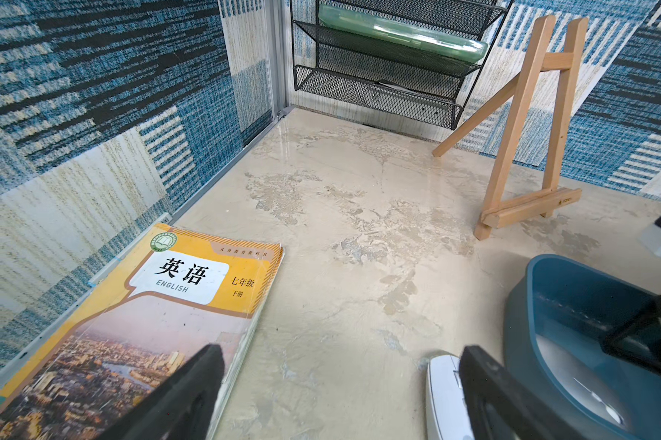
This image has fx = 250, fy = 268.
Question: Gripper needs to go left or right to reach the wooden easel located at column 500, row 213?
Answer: Should be right.

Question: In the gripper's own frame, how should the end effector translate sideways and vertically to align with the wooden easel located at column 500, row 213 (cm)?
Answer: Move 21.4 cm right and 6.3 cm down.

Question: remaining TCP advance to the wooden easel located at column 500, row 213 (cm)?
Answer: 24.2 cm from the fingertips.

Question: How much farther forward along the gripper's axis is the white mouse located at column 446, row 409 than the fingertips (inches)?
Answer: 2.2 in more.

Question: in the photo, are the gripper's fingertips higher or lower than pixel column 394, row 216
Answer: The gripper's fingertips are lower in the photo.

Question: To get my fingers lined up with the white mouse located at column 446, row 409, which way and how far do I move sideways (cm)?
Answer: About 8.7 cm right.

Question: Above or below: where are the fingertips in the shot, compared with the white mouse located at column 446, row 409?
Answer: In the shot, the fingertips are above the white mouse located at column 446, row 409.

